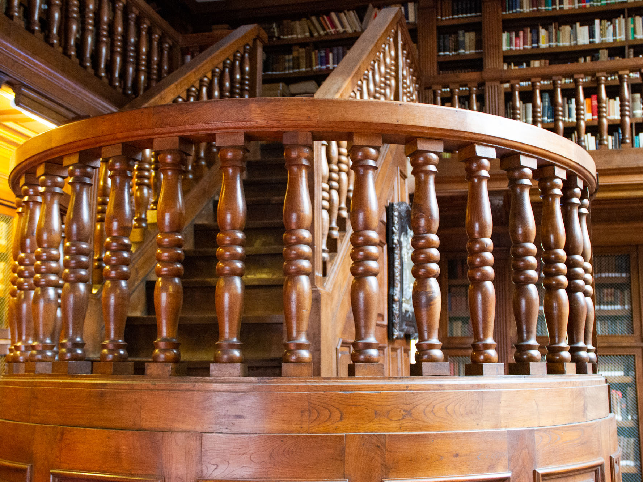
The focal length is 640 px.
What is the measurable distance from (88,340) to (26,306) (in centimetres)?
92

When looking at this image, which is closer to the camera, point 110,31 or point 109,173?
point 109,173

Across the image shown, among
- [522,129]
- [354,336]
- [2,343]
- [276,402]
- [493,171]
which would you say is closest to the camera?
[276,402]

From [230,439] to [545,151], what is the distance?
3.41 feet

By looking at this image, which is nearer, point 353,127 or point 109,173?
point 353,127

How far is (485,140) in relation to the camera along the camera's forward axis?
1531 mm

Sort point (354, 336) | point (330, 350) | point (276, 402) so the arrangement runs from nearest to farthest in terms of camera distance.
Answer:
1. point (276, 402)
2. point (330, 350)
3. point (354, 336)

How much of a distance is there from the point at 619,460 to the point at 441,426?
76 centimetres

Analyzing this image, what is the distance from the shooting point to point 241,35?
4195 mm

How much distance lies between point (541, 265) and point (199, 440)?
543cm

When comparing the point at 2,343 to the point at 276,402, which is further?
the point at 2,343

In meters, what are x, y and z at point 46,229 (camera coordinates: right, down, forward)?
(-0.71, -0.03, 1.66)

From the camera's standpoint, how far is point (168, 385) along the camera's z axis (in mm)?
1390

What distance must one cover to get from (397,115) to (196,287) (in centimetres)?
161

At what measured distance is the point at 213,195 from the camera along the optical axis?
144 inches

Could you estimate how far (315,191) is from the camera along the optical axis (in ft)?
7.72

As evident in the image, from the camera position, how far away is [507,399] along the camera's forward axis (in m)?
1.43

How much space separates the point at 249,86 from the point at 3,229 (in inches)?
73.7

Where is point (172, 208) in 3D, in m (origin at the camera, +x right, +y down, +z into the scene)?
(-0.34, -0.07, 1.47)

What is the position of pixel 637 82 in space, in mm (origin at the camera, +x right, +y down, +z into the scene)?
(2441, -1227, 4952)

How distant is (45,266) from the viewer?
1.66m

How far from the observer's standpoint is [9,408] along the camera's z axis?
5.42 ft

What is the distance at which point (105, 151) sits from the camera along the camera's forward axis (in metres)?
1.58
